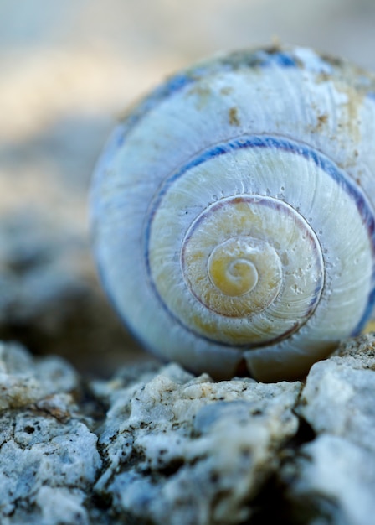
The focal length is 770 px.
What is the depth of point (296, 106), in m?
0.065
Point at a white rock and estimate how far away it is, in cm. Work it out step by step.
Position in the image: (194, 445)
Edges: (97, 482), (295, 417)
Size in the image = sqrt((295 - 97)^2 + (482 - 417)^2) = 208 px
Real size: about 1.4 cm
Distance from the camera = focal length * real size / size in the image = 770 * 1.4 / 208 = 5.2 cm
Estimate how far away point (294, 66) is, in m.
0.068
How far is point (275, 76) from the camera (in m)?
0.067
